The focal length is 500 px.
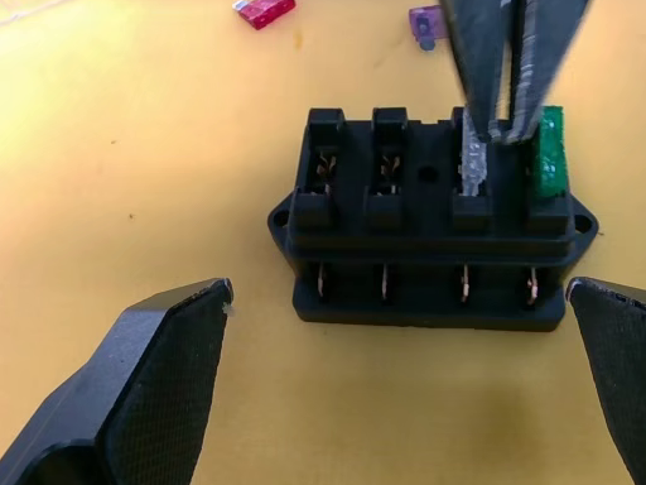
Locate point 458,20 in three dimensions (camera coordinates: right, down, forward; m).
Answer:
(0.021, -0.034, 0.075)

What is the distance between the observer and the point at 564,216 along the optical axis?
94 mm

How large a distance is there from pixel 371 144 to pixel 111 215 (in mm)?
83

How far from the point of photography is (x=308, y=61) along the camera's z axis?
17.3 cm

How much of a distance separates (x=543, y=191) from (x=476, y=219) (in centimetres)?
1.4

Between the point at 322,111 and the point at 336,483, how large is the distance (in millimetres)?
82

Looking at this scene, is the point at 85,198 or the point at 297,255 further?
the point at 85,198

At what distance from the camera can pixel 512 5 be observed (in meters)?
0.075

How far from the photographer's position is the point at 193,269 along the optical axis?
13.6cm

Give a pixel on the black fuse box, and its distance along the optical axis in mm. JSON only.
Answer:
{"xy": [428, 225], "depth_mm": 103}

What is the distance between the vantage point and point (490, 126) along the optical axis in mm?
79

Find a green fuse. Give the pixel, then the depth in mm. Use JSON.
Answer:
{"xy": [550, 157], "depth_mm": 96}

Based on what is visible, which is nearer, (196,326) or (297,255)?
(196,326)

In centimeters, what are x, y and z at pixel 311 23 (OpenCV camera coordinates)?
(-0.4, -8.0, 18.3)

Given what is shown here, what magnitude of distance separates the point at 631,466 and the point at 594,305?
0.028 meters

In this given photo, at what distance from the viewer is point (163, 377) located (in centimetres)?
7.2

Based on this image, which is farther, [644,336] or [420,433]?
[420,433]

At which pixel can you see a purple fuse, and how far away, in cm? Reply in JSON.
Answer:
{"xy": [423, 23], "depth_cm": 16.7}

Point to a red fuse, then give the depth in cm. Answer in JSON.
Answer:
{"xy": [265, 8], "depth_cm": 18.5}

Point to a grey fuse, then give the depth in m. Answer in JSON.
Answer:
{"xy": [475, 172], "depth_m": 0.102}

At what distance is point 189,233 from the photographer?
0.142 m

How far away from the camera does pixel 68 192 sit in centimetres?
15.8
